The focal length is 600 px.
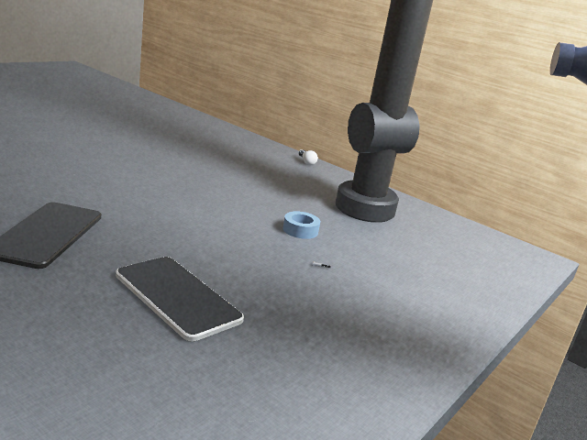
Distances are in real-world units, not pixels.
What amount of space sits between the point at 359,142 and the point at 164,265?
0.37 meters

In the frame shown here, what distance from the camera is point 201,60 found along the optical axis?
164.7 cm

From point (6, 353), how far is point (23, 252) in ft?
0.56

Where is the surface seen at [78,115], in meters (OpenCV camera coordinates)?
(-0.424, -0.205, 1.192)

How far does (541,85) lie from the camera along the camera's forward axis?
3.627ft

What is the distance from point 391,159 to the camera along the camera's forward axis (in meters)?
0.92

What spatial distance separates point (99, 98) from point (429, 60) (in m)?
0.72

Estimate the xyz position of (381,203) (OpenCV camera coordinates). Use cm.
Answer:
(13.6, -2.6, 92.5)

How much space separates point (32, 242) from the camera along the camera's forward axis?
0.70 m

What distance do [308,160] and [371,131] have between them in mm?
264

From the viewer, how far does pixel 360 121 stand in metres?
0.90

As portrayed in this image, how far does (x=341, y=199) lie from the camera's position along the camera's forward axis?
3.104 feet

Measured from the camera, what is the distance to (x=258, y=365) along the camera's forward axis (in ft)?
1.88

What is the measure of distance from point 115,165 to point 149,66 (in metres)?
0.89

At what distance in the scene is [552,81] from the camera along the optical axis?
1.09 metres

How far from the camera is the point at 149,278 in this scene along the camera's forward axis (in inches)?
26.34

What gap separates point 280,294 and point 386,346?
5.49 inches

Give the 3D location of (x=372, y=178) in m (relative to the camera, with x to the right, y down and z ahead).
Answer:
(0.124, -0.065, 0.925)
